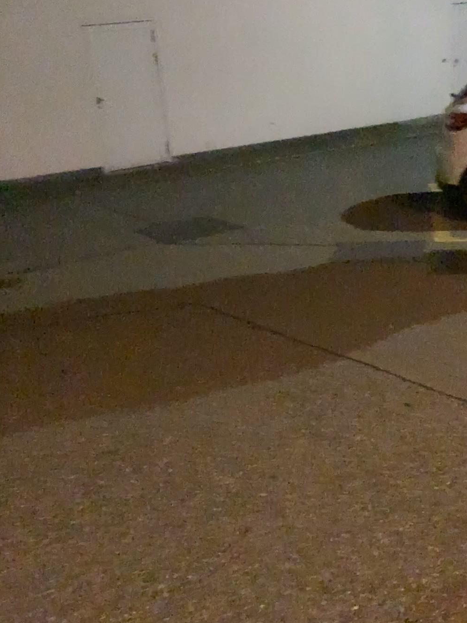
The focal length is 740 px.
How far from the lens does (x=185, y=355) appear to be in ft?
13.3

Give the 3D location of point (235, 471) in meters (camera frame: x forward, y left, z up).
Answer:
(2.90, -0.01, -0.62)

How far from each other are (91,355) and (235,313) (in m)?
0.93

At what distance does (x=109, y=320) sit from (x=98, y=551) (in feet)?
7.66

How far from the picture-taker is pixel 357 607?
2.14m

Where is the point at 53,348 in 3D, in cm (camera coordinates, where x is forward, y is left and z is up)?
(433, 104, -21)

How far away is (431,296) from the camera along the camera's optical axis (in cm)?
450

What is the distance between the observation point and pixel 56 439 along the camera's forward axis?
3299 mm

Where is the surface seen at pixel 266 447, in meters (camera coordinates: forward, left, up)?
(3.05, -0.14, -0.55)

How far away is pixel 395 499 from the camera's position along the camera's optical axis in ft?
8.52

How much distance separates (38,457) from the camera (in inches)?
125

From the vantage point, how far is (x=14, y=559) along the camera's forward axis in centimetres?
254

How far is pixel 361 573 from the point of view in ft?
7.44

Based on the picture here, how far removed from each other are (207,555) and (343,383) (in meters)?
1.31

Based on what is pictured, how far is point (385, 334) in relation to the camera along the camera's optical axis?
401 centimetres
